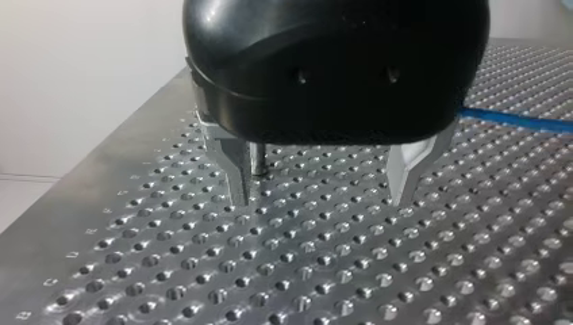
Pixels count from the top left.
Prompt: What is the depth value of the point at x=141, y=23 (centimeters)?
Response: I'd say 116.2 centimeters.

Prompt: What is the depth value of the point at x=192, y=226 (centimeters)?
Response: I'd say 24.4 centimeters.

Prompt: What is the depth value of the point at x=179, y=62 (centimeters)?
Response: I'd say 121.7 centimeters.

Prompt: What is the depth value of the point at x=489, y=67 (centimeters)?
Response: I'd say 53.2 centimeters.

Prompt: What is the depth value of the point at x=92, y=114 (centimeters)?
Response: I'd say 134.0 centimeters.

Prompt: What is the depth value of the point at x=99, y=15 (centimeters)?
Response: I'd say 116.0 centimeters.

